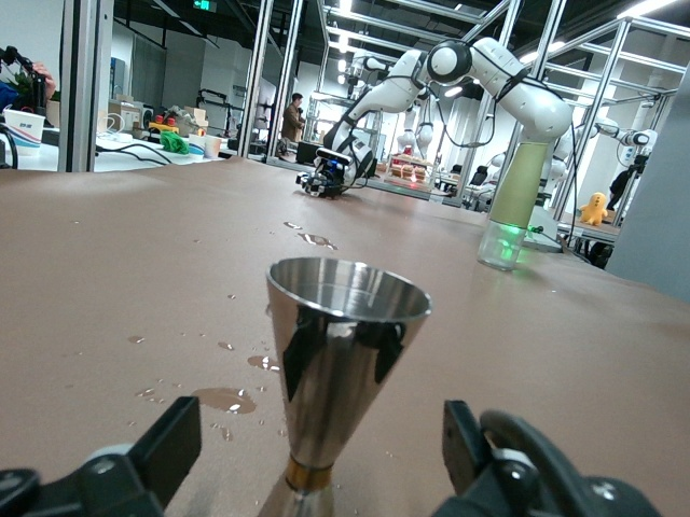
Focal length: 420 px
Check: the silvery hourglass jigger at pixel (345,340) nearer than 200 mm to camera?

yes

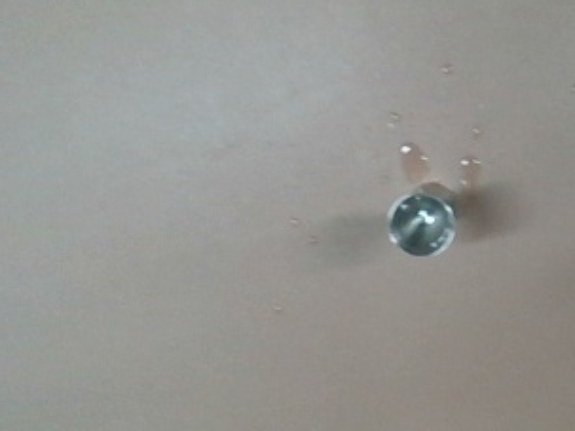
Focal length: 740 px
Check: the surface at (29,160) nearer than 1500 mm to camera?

yes

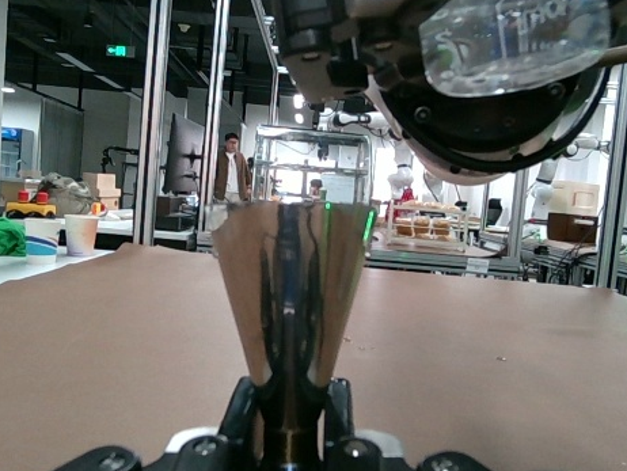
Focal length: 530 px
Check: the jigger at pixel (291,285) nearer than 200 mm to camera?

yes

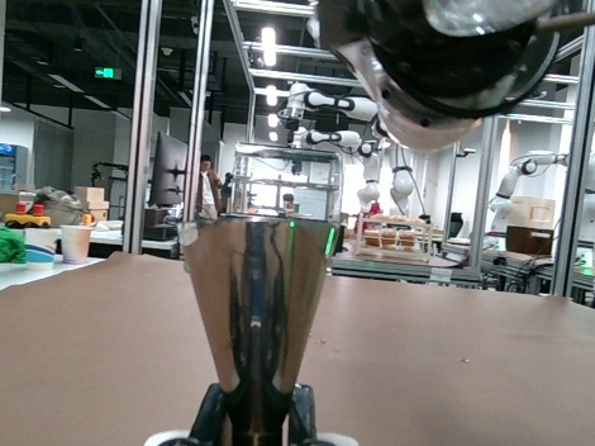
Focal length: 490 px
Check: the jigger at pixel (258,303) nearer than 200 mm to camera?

yes

